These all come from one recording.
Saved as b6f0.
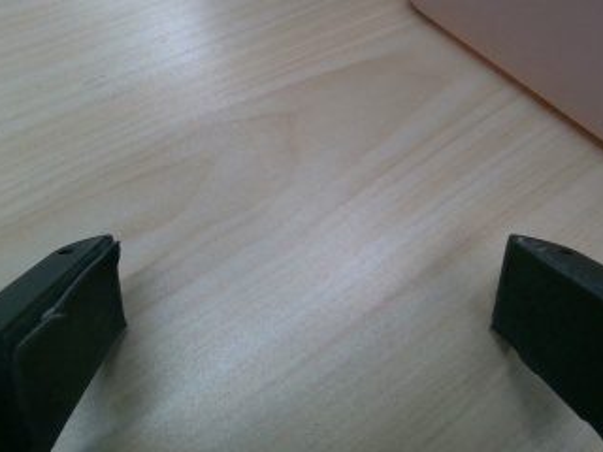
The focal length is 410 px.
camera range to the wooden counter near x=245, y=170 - 11.9 centimetres
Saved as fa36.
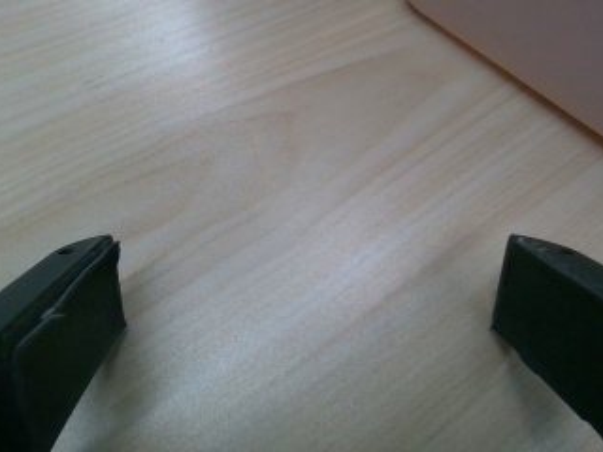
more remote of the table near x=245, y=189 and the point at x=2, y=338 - the table near x=245, y=189
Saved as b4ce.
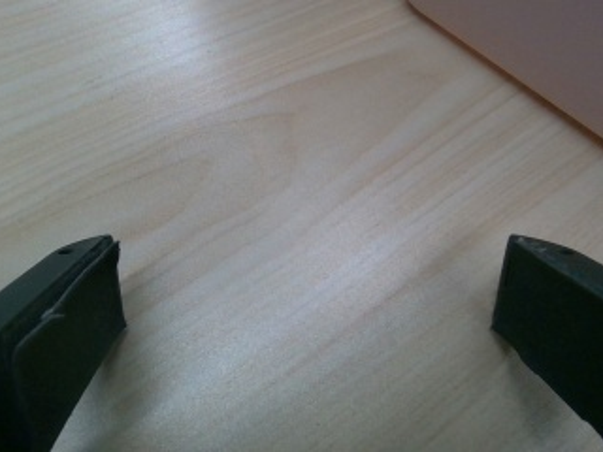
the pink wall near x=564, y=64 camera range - 12.6 centimetres
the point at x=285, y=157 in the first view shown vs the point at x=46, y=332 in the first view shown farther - the point at x=285, y=157 in the first view shown
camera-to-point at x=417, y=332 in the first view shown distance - 10.2 centimetres
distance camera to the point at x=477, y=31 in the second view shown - 14.2 centimetres
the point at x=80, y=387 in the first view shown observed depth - 6.7 centimetres
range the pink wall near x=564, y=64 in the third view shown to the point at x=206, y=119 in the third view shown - 10.8 centimetres
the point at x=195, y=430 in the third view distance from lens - 8.7 centimetres
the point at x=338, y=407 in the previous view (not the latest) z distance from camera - 9.2 centimetres
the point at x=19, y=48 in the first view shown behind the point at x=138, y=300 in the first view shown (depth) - 3.6 centimetres
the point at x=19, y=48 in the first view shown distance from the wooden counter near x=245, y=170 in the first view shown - 9.6 centimetres
